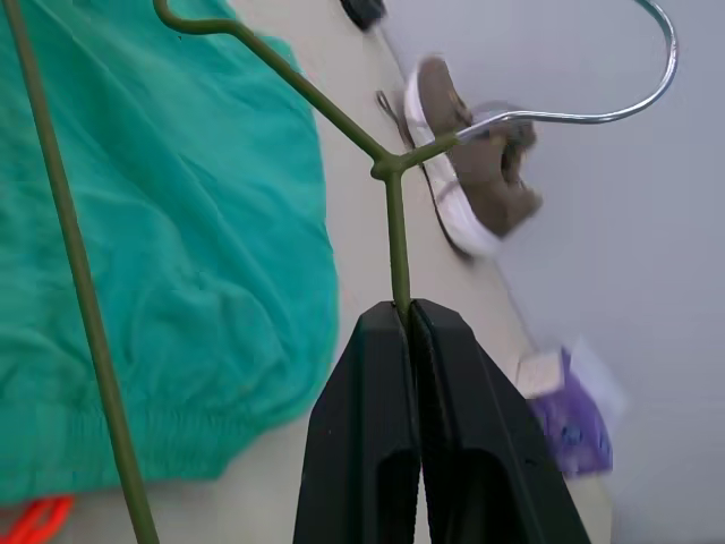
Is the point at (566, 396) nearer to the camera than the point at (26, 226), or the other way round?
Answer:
the point at (26, 226)
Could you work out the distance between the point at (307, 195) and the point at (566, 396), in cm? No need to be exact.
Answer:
37 cm
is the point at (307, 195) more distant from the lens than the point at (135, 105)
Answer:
yes
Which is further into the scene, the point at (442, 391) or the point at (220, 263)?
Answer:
the point at (220, 263)
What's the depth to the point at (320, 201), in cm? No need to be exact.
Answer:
34 cm
